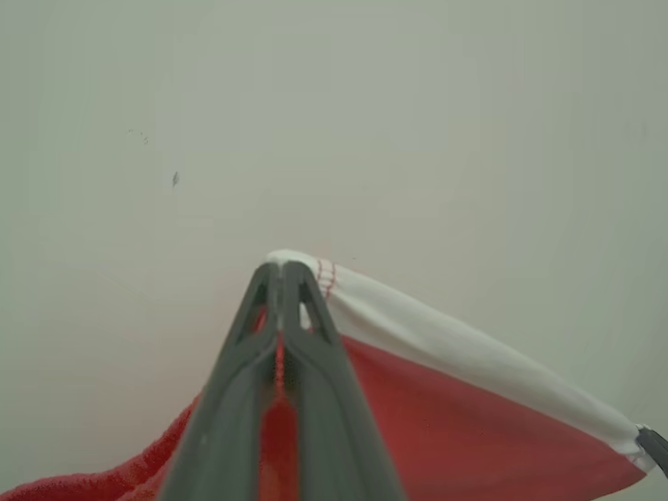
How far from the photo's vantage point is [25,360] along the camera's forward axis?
0.270 meters

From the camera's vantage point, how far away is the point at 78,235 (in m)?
0.274

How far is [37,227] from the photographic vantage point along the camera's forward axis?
0.855 ft

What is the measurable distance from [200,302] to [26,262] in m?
0.122

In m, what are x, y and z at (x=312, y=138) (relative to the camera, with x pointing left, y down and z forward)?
(0.018, -0.088, 0.349)

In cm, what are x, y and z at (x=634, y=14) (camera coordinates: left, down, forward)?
(-28.5, -22.5, 45.4)

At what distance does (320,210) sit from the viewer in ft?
1.200

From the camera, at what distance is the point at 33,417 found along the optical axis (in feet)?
0.917

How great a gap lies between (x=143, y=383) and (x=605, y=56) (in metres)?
0.512

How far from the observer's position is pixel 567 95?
465 mm

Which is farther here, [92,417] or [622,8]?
[622,8]

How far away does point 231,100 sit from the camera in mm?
311

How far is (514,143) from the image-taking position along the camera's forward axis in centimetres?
47.3

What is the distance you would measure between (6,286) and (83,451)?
13.8 centimetres

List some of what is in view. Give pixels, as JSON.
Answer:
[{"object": "red garment", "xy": [473, 423]}]

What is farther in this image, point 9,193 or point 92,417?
point 92,417

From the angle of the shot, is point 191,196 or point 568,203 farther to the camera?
point 568,203

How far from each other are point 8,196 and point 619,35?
0.541 metres
